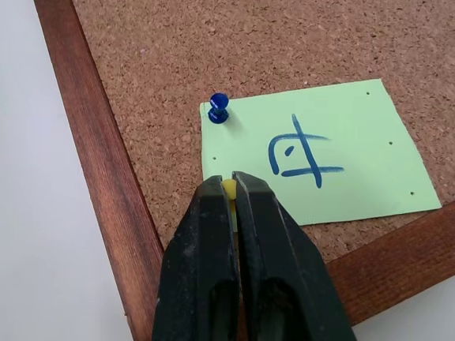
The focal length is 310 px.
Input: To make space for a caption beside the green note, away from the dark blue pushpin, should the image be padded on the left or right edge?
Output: right
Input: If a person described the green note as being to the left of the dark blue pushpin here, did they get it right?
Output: no
